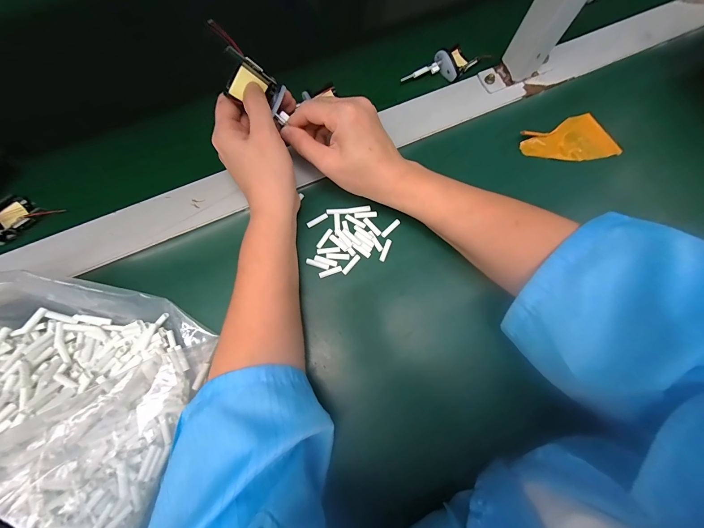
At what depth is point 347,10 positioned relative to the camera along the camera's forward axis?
73.0 cm

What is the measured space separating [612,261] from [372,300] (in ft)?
0.609

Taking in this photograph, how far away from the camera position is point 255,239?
0.242 metres

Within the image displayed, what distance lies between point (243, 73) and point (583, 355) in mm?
341

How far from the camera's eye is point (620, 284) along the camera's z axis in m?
0.202

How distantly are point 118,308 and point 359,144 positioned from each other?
0.249 m

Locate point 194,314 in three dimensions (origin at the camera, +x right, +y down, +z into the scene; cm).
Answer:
(-16.0, 5.1, 30.7)

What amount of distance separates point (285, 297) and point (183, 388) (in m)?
0.118

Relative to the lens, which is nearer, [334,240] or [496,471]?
[496,471]

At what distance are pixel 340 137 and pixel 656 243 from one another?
0.239 meters

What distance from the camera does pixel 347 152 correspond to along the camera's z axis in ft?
0.835

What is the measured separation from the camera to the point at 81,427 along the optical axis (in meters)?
0.211

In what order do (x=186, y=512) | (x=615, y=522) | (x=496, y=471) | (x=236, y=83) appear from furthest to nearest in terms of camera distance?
(x=236, y=83)
(x=496, y=471)
(x=186, y=512)
(x=615, y=522)

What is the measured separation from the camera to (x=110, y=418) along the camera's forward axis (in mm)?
233

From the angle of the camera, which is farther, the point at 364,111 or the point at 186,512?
the point at 364,111

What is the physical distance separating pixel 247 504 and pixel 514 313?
232 millimetres

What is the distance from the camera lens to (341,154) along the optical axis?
0.257 meters

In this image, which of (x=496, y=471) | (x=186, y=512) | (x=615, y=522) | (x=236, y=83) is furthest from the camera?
(x=236, y=83)

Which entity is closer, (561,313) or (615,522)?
(615,522)

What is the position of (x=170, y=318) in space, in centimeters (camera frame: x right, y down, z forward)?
(-16.1, 4.8, 26.8)

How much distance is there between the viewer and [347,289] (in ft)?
0.959

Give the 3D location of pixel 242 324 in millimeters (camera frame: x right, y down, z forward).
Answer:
(-82, 45, 227)

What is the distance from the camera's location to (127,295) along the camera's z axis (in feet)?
0.830
